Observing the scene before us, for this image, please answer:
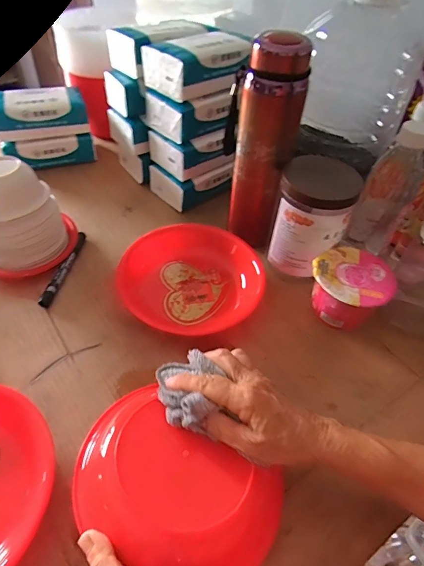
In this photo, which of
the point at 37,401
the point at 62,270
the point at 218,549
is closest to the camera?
the point at 218,549

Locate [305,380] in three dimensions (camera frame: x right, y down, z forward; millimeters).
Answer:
(110, 115, 458)

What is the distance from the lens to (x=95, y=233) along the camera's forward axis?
23.44 inches

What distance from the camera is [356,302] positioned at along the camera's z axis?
452 millimetres

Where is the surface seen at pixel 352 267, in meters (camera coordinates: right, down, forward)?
(0.178, -0.020, 0.490)

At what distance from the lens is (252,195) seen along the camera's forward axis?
1.742 feet

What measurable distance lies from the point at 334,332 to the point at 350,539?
0.225 meters

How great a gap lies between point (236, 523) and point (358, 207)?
43.0cm

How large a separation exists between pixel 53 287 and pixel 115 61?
37.0cm

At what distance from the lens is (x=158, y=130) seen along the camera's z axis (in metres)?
0.577

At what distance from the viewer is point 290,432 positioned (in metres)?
0.325

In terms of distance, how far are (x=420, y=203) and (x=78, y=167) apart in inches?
22.48

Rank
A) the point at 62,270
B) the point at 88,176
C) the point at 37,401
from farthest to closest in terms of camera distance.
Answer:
the point at 88,176 → the point at 62,270 → the point at 37,401

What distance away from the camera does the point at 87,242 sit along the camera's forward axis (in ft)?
1.896

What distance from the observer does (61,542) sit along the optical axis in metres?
0.344

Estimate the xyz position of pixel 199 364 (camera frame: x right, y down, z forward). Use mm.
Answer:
(-12, 77, 365)

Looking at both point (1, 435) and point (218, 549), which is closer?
point (218, 549)

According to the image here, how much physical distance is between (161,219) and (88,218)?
0.387 ft

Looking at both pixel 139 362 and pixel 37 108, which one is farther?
pixel 37 108

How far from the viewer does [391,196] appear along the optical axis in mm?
507

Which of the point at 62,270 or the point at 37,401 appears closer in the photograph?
the point at 37,401

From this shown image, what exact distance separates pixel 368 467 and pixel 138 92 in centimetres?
56.4

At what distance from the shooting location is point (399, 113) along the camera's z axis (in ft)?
1.823
